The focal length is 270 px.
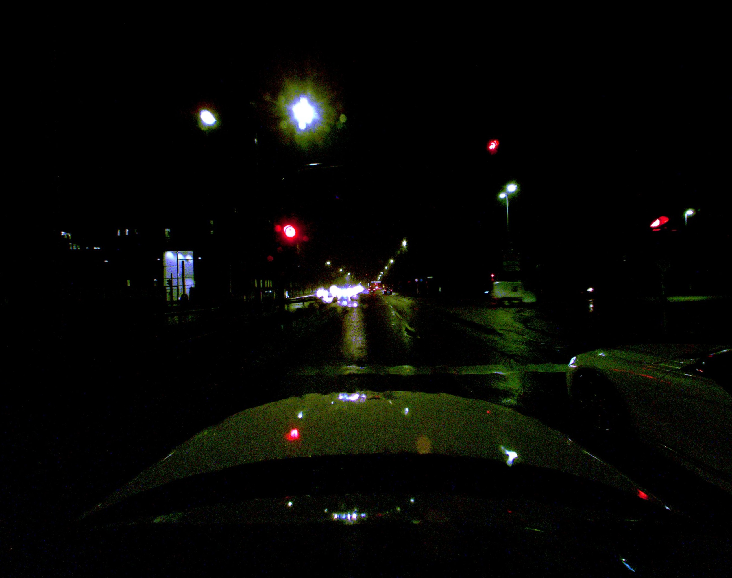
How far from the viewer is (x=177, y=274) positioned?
2819cm

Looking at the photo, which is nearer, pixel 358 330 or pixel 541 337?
pixel 541 337

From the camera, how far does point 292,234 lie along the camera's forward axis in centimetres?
880

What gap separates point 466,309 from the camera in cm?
1752

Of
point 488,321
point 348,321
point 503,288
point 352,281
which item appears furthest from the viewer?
point 352,281

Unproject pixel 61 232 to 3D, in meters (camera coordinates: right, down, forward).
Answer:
(-3.29, -0.57, 2.91)

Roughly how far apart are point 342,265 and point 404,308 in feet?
92.2

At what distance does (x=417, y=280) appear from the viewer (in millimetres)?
52875

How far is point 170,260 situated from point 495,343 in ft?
104

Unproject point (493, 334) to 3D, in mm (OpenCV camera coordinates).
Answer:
(3855, 1482, 8638)

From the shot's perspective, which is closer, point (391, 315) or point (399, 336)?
point (399, 336)

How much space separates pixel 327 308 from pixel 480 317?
8.47 m

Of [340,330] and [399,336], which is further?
[340,330]

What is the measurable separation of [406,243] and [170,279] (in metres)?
42.8

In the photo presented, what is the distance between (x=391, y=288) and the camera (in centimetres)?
5735

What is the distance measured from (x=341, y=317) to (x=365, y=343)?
668 centimetres

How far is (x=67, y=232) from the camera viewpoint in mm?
2991

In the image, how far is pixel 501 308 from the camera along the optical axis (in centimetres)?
1742

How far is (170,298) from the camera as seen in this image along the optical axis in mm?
27098

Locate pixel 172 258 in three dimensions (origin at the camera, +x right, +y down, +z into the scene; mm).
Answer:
(-20203, -2907, 27924)

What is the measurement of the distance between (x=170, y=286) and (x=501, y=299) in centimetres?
3007

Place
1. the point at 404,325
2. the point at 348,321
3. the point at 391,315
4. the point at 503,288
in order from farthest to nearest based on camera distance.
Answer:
the point at 503,288
the point at 391,315
the point at 348,321
the point at 404,325

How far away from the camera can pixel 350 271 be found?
42.1 m
